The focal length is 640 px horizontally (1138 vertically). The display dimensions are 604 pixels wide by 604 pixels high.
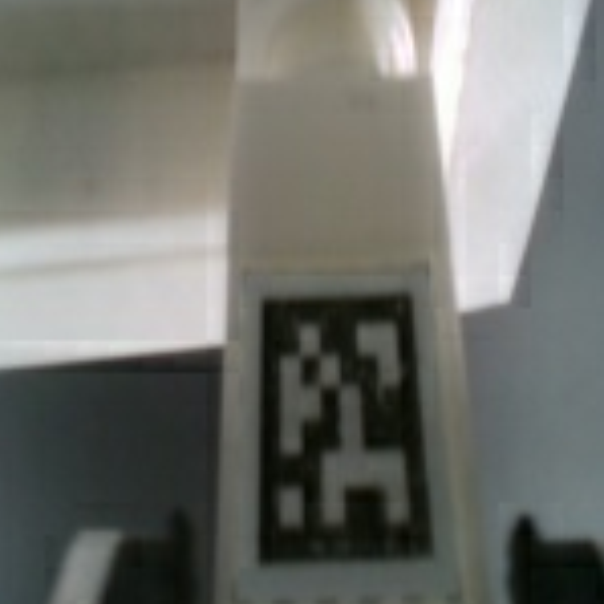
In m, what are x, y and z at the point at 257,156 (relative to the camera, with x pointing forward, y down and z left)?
(0.085, -0.011, 0.006)

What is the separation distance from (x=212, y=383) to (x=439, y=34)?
133mm

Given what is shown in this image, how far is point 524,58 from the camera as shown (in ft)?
0.40

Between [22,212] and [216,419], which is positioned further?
[216,419]

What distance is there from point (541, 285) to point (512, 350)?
22 mm

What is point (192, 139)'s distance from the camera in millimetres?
152

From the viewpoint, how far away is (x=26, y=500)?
0.27 meters

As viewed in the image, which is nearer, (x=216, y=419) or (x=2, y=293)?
(x=2, y=293)

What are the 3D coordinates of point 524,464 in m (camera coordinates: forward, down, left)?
(0.274, 0.039, -0.095)

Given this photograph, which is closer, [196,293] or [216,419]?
[196,293]

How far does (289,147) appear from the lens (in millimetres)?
86

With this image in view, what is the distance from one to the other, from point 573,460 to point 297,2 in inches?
8.16

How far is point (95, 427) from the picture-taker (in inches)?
9.44

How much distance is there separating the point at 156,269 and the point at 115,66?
3.0cm

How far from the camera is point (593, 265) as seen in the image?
20.9cm

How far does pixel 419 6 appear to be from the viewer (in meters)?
0.12

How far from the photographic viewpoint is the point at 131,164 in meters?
0.15

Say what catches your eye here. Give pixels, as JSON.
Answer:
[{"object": "leg", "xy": [342, 237]}]
